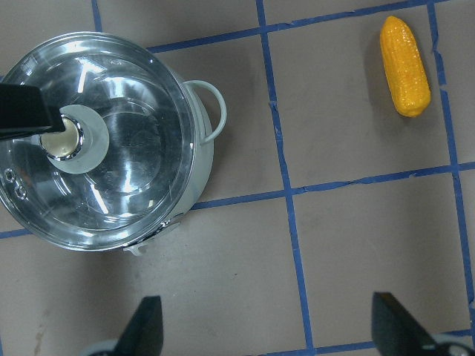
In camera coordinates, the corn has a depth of 45 cm.
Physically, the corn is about 14 cm in length.
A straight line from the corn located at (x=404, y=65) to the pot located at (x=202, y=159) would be 29 cm long.
